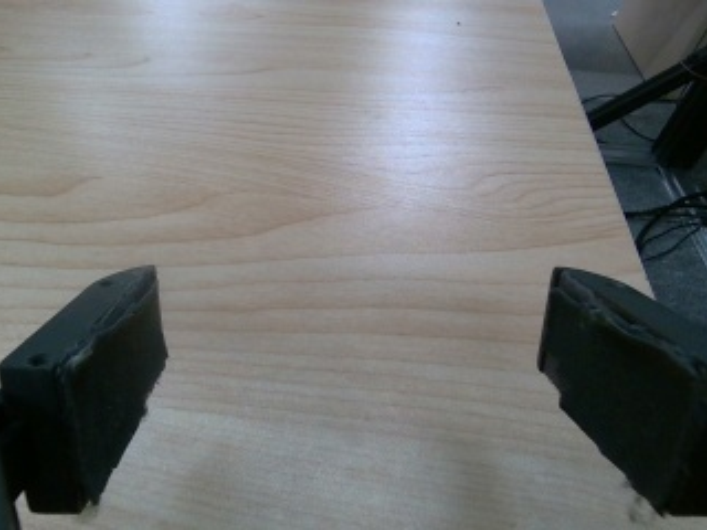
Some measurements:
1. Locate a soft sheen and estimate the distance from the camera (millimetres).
310,221, 170 mm
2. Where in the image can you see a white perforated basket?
I don't see a white perforated basket.
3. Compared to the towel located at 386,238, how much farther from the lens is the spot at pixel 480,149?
I'd need a view that shows the towel, and this one doesn't.
